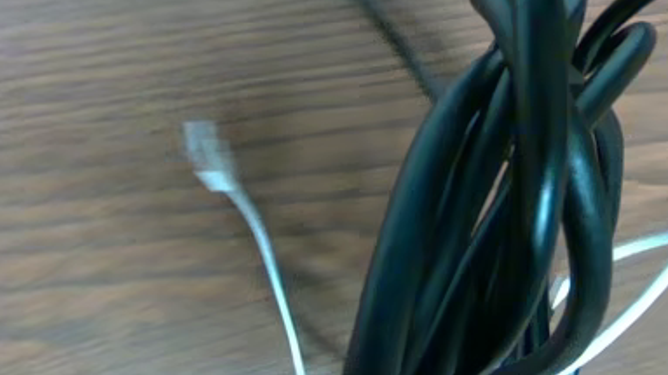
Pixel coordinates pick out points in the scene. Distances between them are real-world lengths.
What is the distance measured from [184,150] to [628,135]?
200mm

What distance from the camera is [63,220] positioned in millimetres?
229

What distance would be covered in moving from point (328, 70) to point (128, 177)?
0.096 metres

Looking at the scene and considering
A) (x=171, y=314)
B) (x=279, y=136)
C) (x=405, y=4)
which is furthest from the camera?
(x=405, y=4)

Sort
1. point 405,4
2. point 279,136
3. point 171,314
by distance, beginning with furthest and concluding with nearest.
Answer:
point 405,4, point 279,136, point 171,314

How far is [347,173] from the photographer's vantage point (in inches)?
9.56

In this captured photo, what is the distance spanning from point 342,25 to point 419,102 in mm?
49

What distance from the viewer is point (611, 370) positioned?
0.754 feet

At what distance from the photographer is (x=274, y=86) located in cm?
25.0

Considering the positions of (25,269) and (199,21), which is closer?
(25,269)

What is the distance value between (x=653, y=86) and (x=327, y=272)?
7.07 inches

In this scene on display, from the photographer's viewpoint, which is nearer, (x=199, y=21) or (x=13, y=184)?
(x=13, y=184)

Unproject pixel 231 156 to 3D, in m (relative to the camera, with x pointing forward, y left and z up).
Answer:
(0.241, 0.043, 0.013)

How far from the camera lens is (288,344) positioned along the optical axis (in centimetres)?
22.3

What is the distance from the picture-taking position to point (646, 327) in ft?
0.772

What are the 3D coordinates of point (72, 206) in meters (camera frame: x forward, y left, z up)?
(0.231, 0.104, -0.008)

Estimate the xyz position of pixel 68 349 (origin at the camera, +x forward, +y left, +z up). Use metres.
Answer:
(0.217, 0.101, -0.062)

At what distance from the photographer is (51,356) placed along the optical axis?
0.709ft

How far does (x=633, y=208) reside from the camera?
9.80 inches

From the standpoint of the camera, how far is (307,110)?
24.8cm

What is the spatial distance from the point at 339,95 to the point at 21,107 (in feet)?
0.428

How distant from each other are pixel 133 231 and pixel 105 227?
0.036 ft
